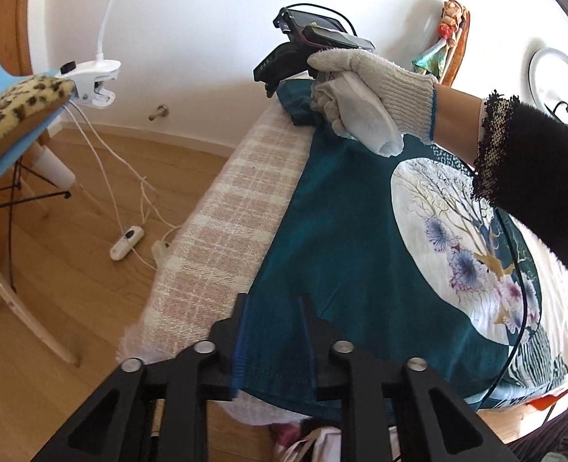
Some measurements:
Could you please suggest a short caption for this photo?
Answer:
Gloved hand above a dark teal cloth
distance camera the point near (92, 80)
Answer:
20.4 cm
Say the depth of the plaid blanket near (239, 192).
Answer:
19.5 cm
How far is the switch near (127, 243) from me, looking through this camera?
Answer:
49.0 cm
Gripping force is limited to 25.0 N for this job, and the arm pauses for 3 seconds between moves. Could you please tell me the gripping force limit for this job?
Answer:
25.0 N
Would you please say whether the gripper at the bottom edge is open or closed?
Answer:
Open
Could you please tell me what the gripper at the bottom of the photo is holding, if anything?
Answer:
Nothing
